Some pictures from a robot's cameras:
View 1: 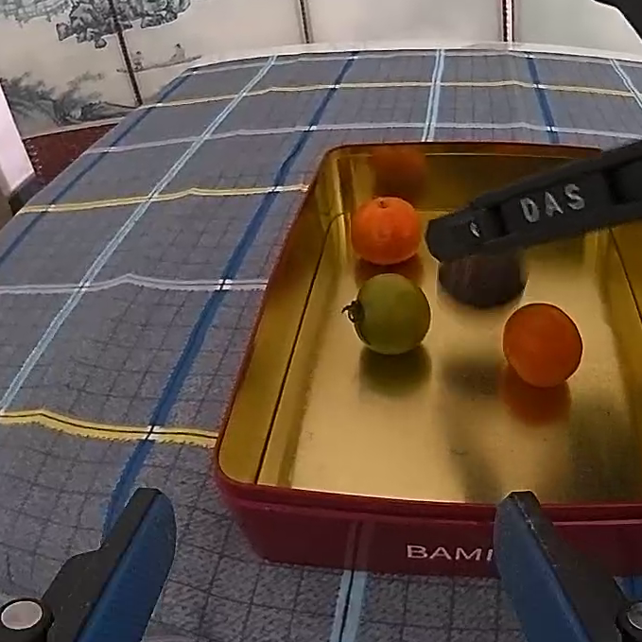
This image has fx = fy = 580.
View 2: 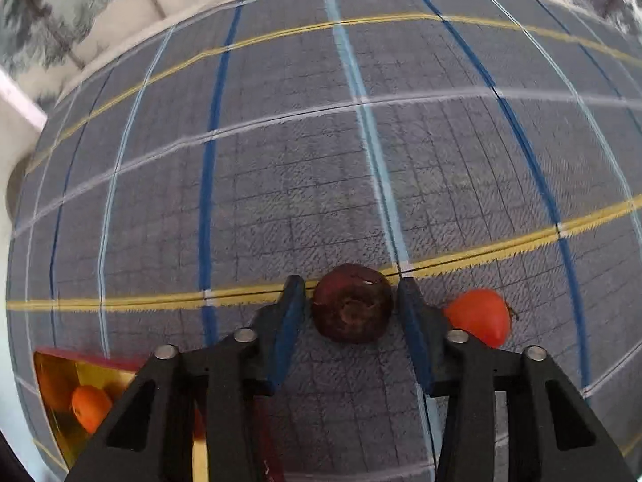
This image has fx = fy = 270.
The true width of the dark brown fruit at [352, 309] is 33 mm.
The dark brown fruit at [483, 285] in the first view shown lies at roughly 284 mm from the camera.
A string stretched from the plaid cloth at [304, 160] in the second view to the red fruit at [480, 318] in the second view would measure 117 mm.
